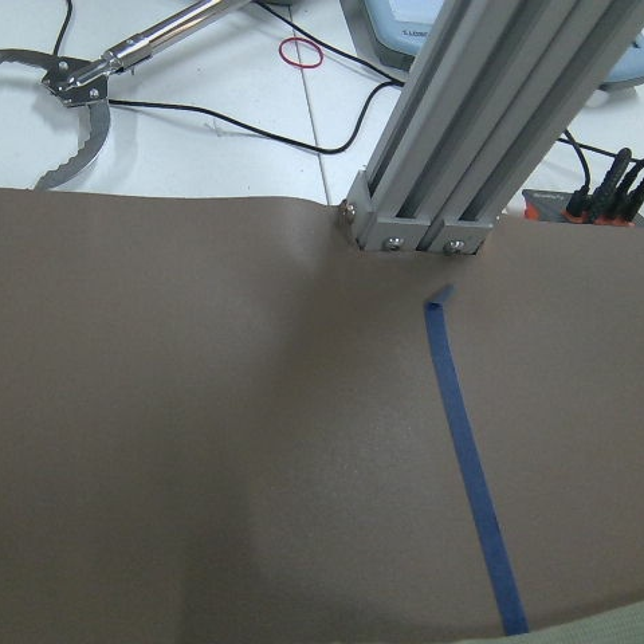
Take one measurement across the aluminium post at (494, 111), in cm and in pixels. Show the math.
Physical size ≈ 6.9 cm
Endpoints: (419, 55), (548, 151)
Size in pixels = sqrt((548 - 419)^2 + (151 - 55)^2) = 161 px
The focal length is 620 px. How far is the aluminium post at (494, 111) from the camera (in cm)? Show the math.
Distance = focal length * physical size / size in pixels = 620 * 6.9 / 161 = 26.6 cm
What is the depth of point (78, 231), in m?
0.286
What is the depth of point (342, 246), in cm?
31.1
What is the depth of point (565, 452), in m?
0.273
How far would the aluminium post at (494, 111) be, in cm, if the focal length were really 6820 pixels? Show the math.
Distance = focal length * physical size / size in pixels = 6820 * 6.9 / 161 = 292.3 cm
